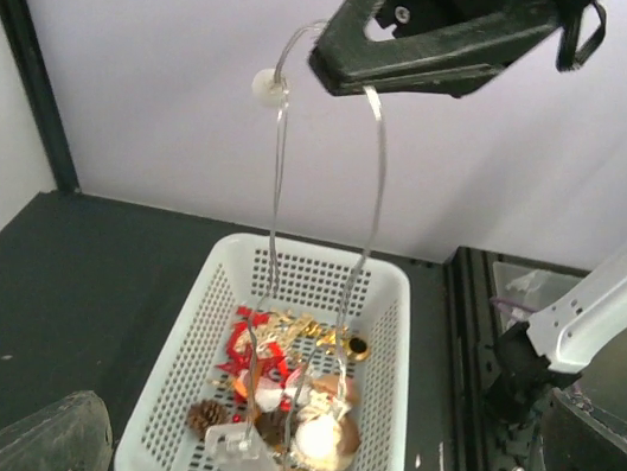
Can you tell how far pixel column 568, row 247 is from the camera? Roughly 0.808m.
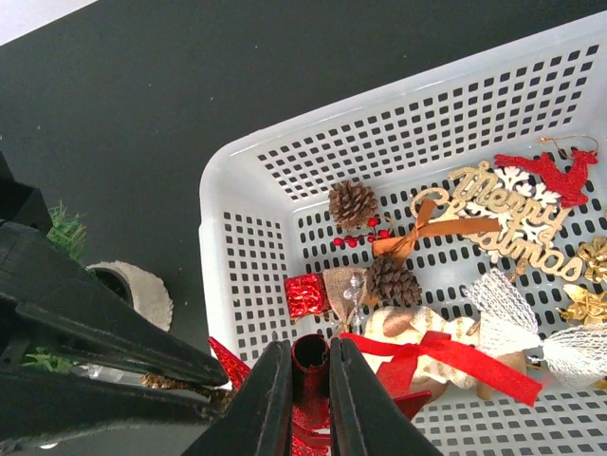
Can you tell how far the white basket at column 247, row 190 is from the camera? Roughly 0.328m.
